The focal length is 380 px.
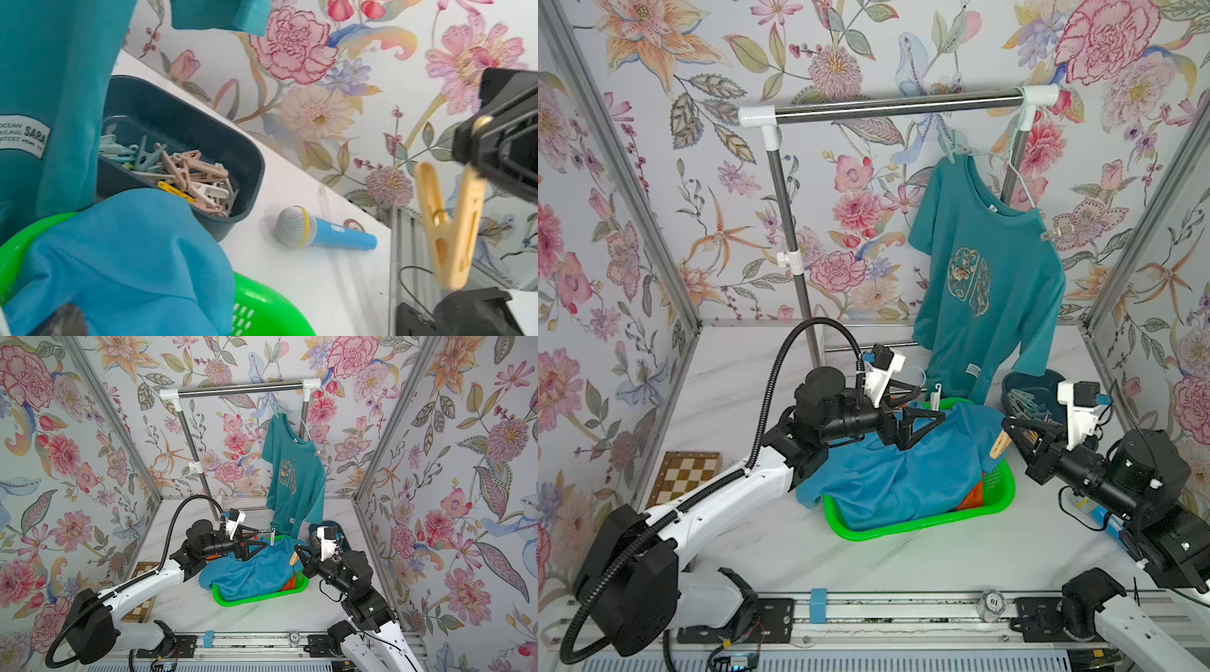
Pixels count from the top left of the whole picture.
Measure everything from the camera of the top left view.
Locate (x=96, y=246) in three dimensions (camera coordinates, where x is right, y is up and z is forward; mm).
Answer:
(-130, -52, 297)

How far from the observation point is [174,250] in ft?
0.98

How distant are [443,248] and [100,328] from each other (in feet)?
0.74

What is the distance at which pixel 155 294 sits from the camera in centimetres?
28.3

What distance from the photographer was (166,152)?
0.51m

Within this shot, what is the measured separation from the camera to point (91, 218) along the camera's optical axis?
30.6cm

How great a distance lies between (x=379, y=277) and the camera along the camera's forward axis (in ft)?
1.93

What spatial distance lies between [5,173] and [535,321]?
488 millimetres

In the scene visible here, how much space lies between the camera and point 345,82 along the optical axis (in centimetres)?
65.9

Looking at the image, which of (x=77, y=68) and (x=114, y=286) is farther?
(x=114, y=286)

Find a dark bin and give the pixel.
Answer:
[170, 115]

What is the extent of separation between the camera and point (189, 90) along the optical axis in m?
0.76

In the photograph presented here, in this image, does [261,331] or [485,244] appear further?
[485,244]

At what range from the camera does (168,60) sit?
29.36 inches

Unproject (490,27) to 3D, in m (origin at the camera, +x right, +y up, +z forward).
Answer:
(0.337, 0.201, 0.549)

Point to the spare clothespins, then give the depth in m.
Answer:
(183, 173), 0.504 m

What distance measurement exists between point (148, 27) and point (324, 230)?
49.9cm

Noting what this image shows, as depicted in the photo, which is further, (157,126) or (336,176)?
(336,176)

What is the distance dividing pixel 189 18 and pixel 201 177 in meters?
0.28

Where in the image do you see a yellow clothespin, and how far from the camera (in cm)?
[449,225], 18.1 cm
